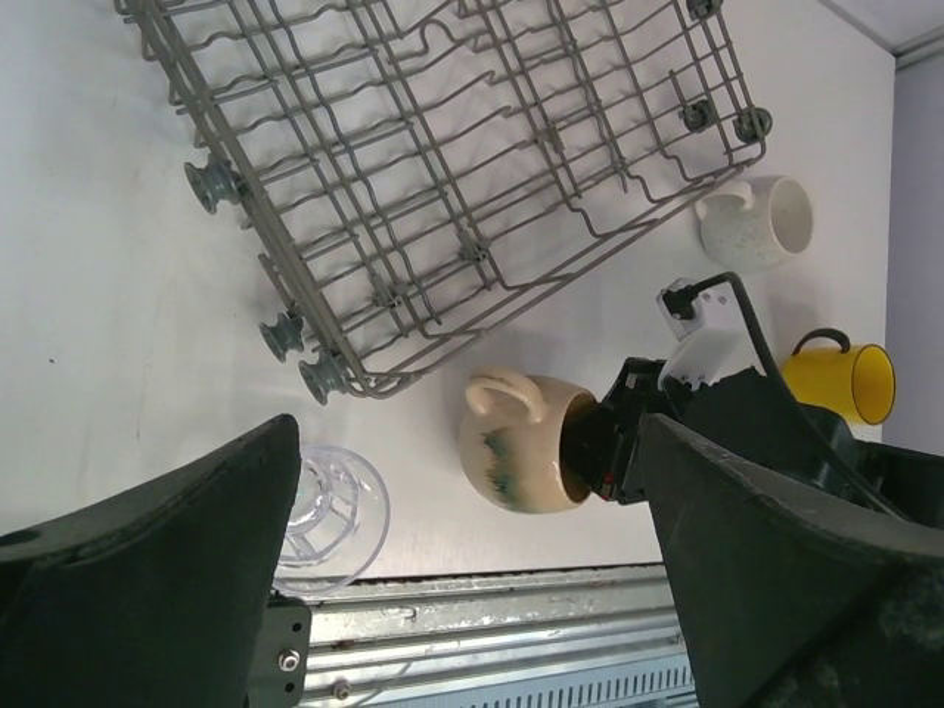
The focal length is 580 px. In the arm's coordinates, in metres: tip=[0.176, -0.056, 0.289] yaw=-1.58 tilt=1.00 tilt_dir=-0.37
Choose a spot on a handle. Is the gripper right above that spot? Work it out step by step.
Handle: at (490, 379)
Where the gripper would land: (280, 394)
Offset right in the picture: about 0.123 m
Offset up in the picture: about 0.009 m
Picture right, in the arm's axes = (cos(yaw), sin(yaw)) = (cos(-1.58), sin(-1.58)) = (-0.009, -1.000)
Picture up, in the arm's axes = (-sin(yaw), cos(yaw)) = (1.000, -0.009)
Move = offset right * picture right + offset up * picture up = 0.123 * (-0.009, -1.000) + 0.009 * (1.000, -0.009) = (0.008, -0.123) m
Goal = tip + move = (0.176, -0.056) + (0.008, -0.123) = (0.184, -0.179) m
Length of the move = sqrt(0.008^2 + (-0.123)^2) = 0.123 m
Lined up (within 0.02 m)? 0.123 >= 0.02, so no
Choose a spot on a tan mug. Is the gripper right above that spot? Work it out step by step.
Tan mug: at (509, 435)
Where the gripper would land: (280, 394)
Offset right in the picture: about 0.136 m
Offset up in the picture: about -0.029 m
Picture right, in the arm's axes = (cos(yaw), sin(yaw)) = (cos(-1.58), sin(-1.58)) = (-0.009, -1.000)
Picture up, in the arm's axes = (-sin(yaw), cos(yaw)) = (1.000, -0.009)
Move = offset right * picture right + offset up * picture up = 0.136 * (-0.009, -1.000) + (-0.029) * (1.000, -0.009) = (-0.030, -0.136) m
Goal = tip + move = (0.176, -0.056) + (-0.030, -0.136) = (0.146, -0.192) m
Length of the move = sqrt((-0.030)^2 + (-0.136)^2) = 0.139 m
Lined up (within 0.02 m)? 0.139 >= 0.02, so no
